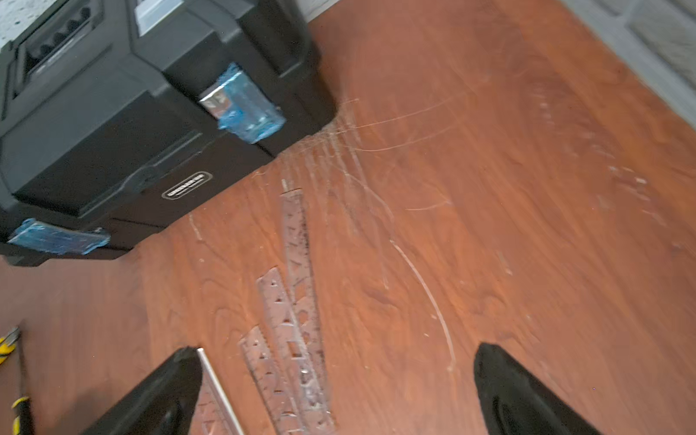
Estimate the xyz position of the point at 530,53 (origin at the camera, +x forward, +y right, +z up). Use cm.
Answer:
(29.5, 18.8, 15.9)

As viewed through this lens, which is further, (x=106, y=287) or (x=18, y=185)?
(x=106, y=287)

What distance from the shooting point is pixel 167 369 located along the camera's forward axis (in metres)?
0.081

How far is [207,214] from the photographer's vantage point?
14.97 inches

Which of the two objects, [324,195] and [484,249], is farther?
[324,195]

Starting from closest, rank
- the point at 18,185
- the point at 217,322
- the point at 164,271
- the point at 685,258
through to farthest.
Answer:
the point at 685,258 < the point at 18,185 < the point at 217,322 < the point at 164,271

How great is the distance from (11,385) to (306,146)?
54.8 cm

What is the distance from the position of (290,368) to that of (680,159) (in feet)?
1.260

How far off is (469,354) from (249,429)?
228mm

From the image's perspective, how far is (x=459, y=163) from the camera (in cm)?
29.4

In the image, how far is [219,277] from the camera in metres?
0.355

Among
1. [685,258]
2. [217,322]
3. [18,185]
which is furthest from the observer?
[217,322]

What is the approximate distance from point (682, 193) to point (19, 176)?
21.81 inches

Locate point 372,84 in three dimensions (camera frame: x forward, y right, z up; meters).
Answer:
(0.346, 0.029, 0.151)

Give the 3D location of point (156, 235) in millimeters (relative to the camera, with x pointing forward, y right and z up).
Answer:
(403, -268, -23)

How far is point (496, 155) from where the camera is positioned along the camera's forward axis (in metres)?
0.285

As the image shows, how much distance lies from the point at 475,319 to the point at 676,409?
5.23 inches

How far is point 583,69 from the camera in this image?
0.277 m

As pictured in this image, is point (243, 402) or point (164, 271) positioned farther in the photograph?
point (164, 271)

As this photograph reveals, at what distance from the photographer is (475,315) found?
0.859ft

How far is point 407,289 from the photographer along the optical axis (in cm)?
28.4

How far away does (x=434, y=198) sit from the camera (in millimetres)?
295

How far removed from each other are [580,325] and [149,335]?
1.501 ft
